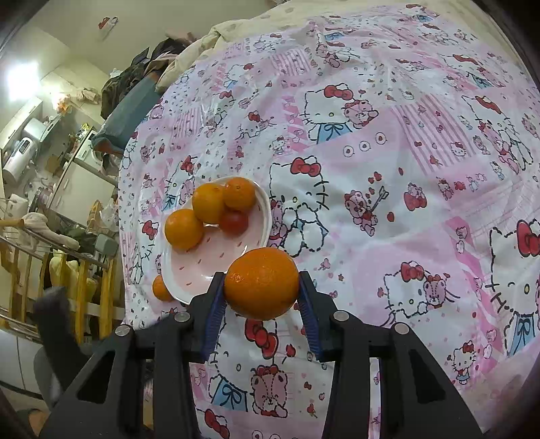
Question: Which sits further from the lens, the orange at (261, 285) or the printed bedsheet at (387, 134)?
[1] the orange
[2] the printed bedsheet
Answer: 2

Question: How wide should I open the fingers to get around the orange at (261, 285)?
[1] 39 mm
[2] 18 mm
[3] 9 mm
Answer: 1

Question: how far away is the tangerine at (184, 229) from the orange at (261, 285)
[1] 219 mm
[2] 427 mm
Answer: 1

